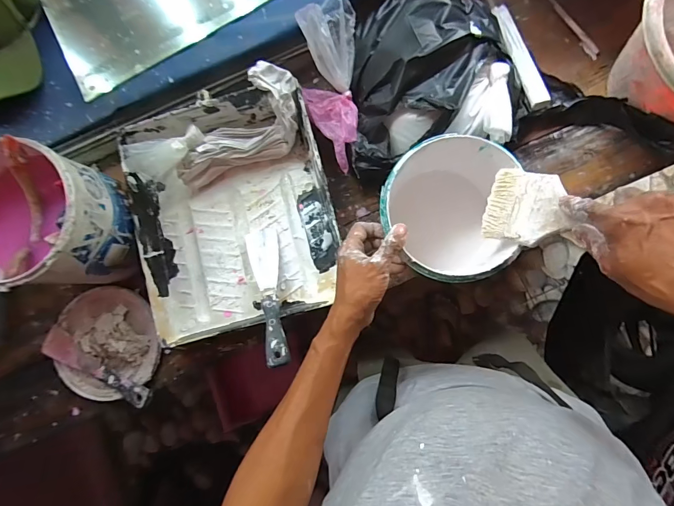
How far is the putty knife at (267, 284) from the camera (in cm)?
53.0
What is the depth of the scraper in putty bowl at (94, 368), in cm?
60.4
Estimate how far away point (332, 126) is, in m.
0.532
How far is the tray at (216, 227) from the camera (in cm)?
57.7
